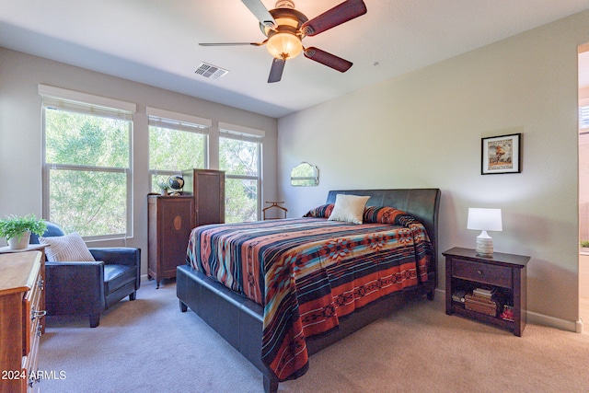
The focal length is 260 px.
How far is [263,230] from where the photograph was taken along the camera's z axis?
2.46m

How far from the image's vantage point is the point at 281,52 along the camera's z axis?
211cm

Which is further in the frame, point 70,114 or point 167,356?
point 70,114

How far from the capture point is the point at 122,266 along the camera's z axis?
9.66ft

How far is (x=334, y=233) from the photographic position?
2377 mm

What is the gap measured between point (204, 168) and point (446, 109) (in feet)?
11.8

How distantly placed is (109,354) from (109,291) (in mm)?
754

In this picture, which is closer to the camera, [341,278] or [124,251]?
[341,278]

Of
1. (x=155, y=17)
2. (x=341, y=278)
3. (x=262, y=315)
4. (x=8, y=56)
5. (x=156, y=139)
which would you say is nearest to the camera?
(x=262, y=315)

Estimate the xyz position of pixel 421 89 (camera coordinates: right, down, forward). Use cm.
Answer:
(163, -136, 334)

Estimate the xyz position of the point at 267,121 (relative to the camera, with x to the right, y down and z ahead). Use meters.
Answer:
(-0.56, -1.56, 5.41)

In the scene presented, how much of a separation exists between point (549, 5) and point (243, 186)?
176 inches

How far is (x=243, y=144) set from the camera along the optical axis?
16.6 ft

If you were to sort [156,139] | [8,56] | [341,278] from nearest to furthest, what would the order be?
1. [341,278]
2. [8,56]
3. [156,139]

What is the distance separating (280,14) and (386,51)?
1.49m

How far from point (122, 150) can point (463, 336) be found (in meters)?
4.51

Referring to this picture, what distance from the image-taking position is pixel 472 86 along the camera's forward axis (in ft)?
9.62

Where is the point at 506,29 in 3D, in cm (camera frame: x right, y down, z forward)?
(208, -163, 256)

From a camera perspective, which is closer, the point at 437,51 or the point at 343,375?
the point at 343,375

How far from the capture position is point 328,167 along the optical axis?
4.55 m

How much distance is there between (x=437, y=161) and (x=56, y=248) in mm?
4212

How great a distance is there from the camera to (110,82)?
3.51m

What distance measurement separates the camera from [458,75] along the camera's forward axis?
3.04m
